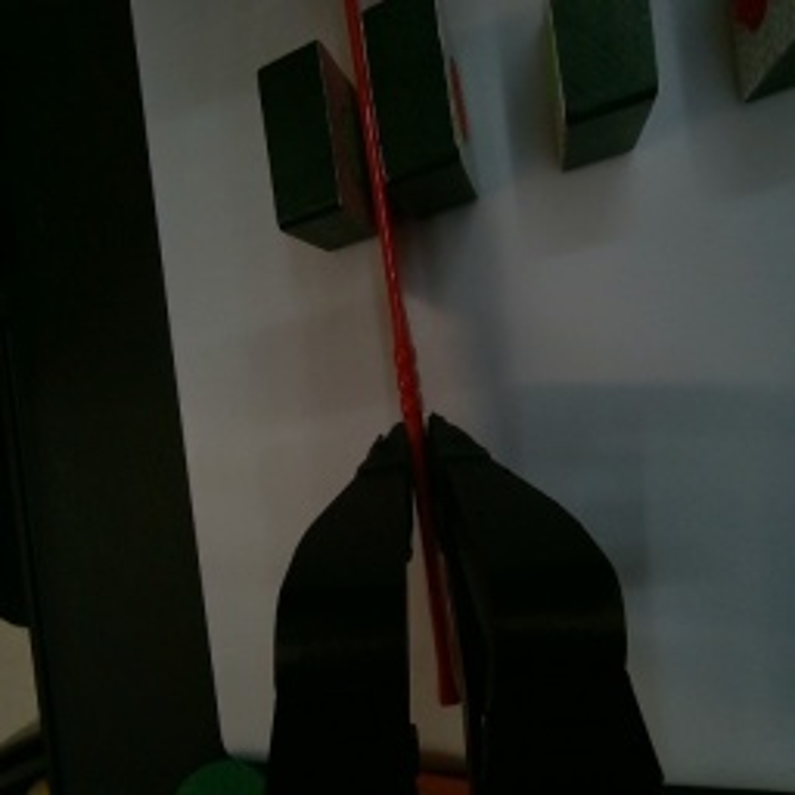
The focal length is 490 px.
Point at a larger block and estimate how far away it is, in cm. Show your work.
Location: (604, 54)
Edge pixels: (557, 85), (656, 76)
Size in pixels = √((656 - 557)² + (85 - 76)²) = 99 px
Physical size ≈ 2.2 cm
Distance = focal length · physical size / size in pixels = 490 · 2.2 / 99 = 10.9 cm
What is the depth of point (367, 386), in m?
0.180
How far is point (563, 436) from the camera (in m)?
0.159
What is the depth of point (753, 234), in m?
0.140
